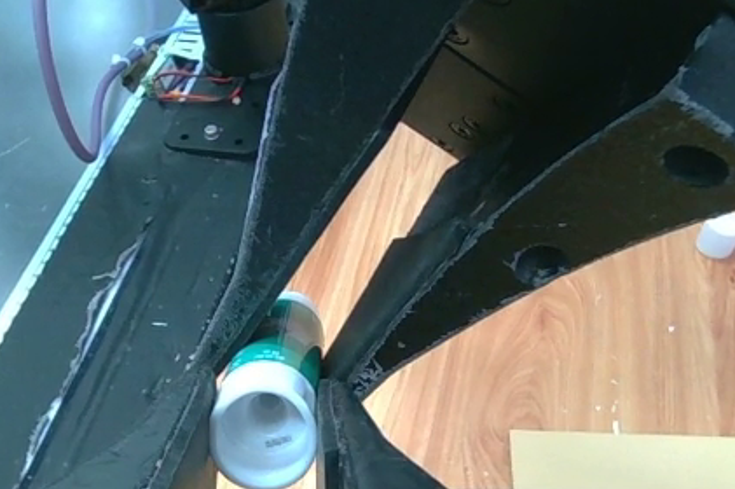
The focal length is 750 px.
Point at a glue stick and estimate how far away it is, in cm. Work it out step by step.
Position in the image: (266, 386)
Endpoints: (218, 388), (314, 393)
Apparent span = √((314 − 218)² + (393 − 388)²) = 96 px
Real span ≈ 1.6 cm
Distance from the camera = focal length × real span / apparent span = 750 × 1.6 / 96 = 12.5 cm
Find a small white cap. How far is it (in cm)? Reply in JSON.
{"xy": [714, 247], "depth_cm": 41.3}
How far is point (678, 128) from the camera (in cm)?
8.5
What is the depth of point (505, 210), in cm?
11.2
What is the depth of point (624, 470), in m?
0.35
